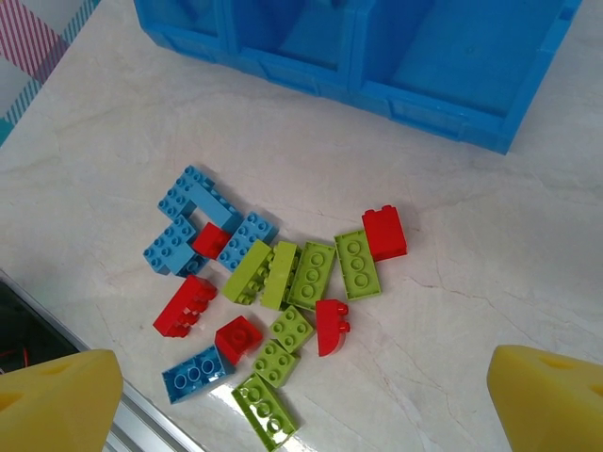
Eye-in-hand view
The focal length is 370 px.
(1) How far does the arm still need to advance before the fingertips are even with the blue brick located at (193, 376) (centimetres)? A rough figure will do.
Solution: Roughly 19 cm.
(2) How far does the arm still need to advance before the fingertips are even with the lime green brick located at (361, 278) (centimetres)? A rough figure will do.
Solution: Roughly 22 cm.
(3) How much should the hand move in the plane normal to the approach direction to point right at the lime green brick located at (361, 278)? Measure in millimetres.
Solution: Right: 57 mm, down: 122 mm.
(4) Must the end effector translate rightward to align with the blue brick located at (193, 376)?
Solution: No.
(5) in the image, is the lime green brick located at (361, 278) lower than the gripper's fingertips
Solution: No.
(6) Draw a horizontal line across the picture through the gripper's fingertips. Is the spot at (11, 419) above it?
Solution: No.
